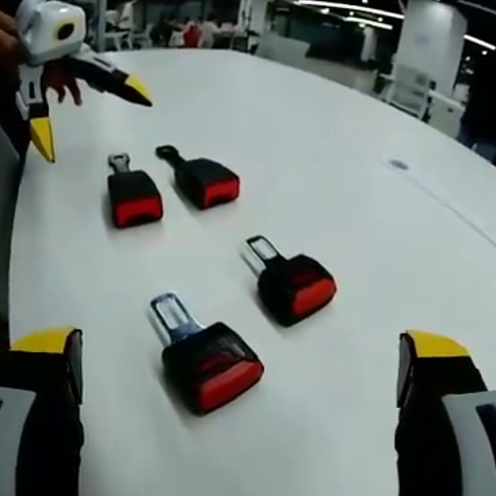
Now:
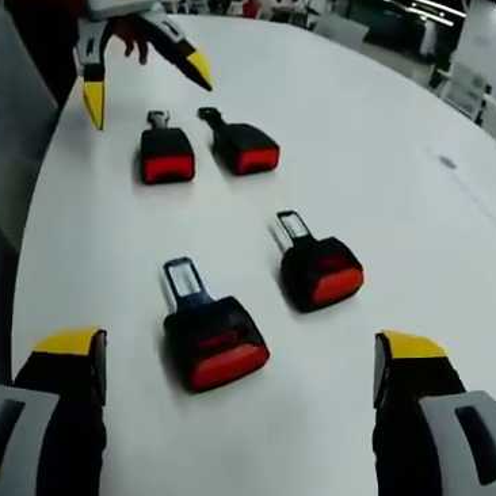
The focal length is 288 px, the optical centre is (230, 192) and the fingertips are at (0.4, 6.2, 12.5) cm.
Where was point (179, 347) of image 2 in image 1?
[179, 375]
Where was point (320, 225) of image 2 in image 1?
[287, 245]
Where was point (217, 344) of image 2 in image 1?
[214, 366]
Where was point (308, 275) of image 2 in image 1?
[284, 292]
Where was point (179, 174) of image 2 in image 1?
[149, 215]
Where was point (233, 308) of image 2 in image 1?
[223, 332]
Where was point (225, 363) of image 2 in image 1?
[225, 383]
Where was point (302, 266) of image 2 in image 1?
[278, 284]
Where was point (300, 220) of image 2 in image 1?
[268, 243]
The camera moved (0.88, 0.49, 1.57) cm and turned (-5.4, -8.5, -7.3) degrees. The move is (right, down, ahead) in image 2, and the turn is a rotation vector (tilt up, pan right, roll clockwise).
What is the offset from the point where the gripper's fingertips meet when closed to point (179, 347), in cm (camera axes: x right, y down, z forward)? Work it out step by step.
Match in image 1: (179, 375)
Lens distortion: too large to triangulate
Depth by eye: about 14.0 cm
Right of the camera: about -2.8 cm
Down from the camera: about 8.5 cm
Offset = (right, down, depth) - fingertips = (-2.8, 8.5, 14.0) - (0.4, 6.2, 12.5) = (-3.2, 2.3, 1.5) cm
Would closing now pinch that exact spot? no
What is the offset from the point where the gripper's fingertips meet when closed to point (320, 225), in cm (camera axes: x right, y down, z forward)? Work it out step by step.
Match in image 1: (287, 245)
Lens distortion: small
With the camera's turn undone = (287, 245) rotated by (5.4, 8.5, 7.3) degrees = (326, 229)
Shift in x = 326 - 320 = 6 px, too small to triangulate
Depth by eye: about 25.9 cm
Right of the camera: about 8.5 cm
Down from the camera: about 3.1 cm
Offset = (right, down, depth) - fingertips = (8.5, 3.1, 25.9) - (0.4, 6.2, 12.5) = (8.1, -3.1, 13.4) cm
Would closing now pinch that exact spot? no
